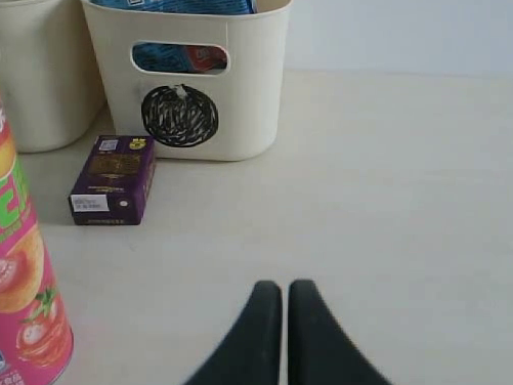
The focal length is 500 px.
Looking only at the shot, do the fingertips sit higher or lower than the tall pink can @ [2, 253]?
lower
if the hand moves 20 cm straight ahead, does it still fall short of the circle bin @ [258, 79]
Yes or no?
yes
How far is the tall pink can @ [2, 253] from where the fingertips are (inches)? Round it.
6 in
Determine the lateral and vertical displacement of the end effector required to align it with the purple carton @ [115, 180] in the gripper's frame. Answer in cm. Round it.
13 cm to the left, 7 cm down
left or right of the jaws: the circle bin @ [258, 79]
left
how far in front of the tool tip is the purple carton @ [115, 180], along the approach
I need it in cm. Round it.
27 cm
